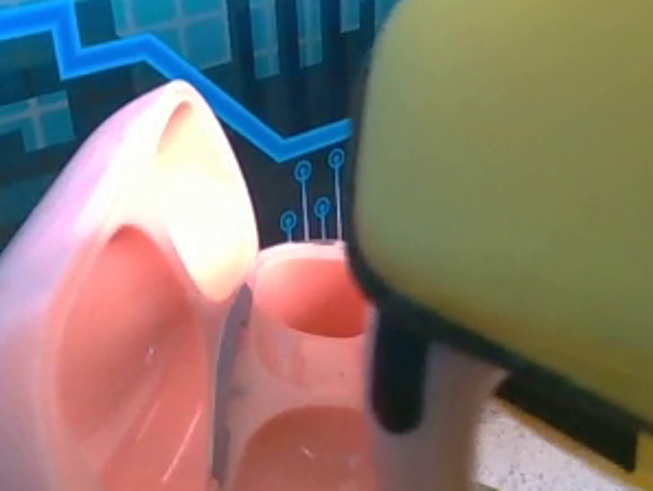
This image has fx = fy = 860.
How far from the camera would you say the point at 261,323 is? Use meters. 0.087
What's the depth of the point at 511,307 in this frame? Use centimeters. 3.3
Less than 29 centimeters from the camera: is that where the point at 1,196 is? nope
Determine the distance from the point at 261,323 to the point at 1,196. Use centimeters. 49.0
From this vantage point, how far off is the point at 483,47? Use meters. 0.036
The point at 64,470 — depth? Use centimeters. 4.3
